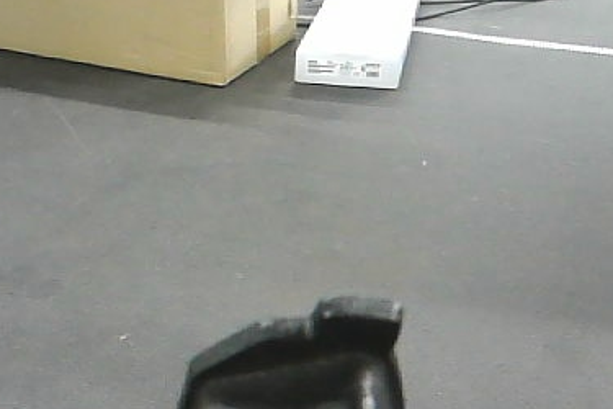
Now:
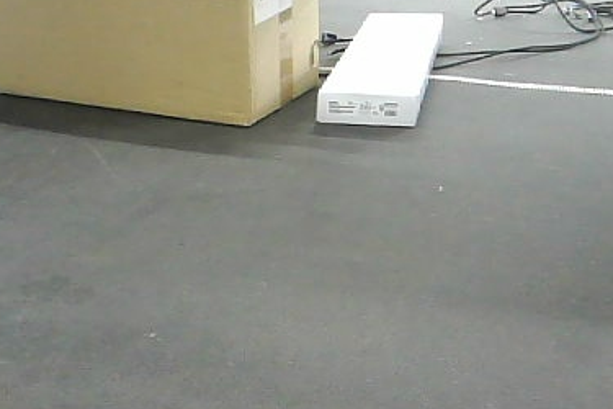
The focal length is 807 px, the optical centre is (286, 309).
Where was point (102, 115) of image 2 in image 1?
[67, 70]
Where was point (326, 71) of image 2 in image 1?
[305, 20]
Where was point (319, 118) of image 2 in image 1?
[297, 78]
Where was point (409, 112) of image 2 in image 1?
[391, 73]
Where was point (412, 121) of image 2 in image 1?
[395, 83]
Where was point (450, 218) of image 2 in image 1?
[434, 199]
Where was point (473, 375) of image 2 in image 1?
[458, 385]
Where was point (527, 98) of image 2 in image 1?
[513, 57]
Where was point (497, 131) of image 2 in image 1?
[483, 96]
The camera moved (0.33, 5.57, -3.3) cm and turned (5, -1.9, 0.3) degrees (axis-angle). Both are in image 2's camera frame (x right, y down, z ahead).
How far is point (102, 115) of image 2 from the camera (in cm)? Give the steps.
Same point in image 1: (67, 70)
Lens distortion: small
Corrected for the turn = (67, 70) rotated by (-5, 1.9, -0.3) degrees = (99, 148)
Parallax in y = 148 - 115 = 33 px
Pixels from centre = 148 - 309 = -161 px
Depth = (focal length * move down - pixels from centre * move ahead) / parallax = (807 * 5.57 - (-161) * (-3.3)) / 33 = (4494.99 - 531.3) / 33 = 3963.69 / 33 = 120.1 cm
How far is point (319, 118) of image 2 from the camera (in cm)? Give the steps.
Same point in image 1: (297, 78)
Lens distortion: small
Corrected for the turn = (297, 78) rotated by (-5, 1.9, -0.3) degrees = (322, 152)
Parallax in y = 152 - 118 = 34 px
Pixels from centre = 152 - 309 = -157 px
Depth = (focal length * move down - pixels from centre * move ahead) / parallax = (807 * 5.57 - (-157) * (-3.3)) / 34 = (4494.99 - 518.1) / 34 = 3976.89 / 34 = 117.0 cm
